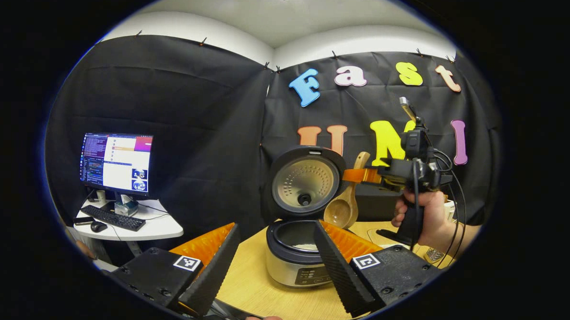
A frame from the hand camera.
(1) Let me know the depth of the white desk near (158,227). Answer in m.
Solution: 0.362
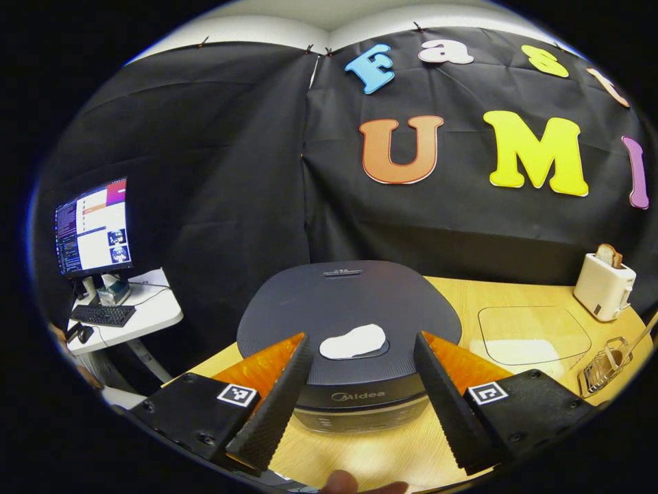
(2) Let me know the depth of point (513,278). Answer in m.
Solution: 0.488
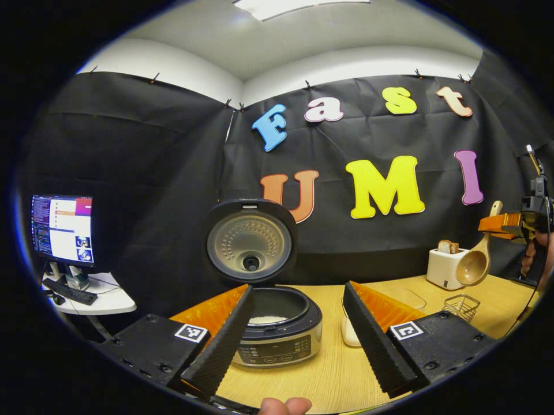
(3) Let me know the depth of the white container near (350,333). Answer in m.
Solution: 0.295
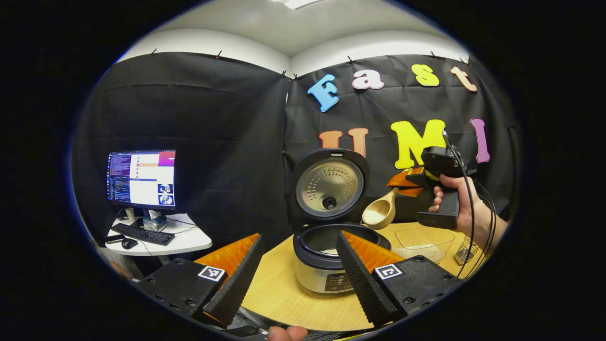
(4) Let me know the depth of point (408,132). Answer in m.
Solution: 0.614
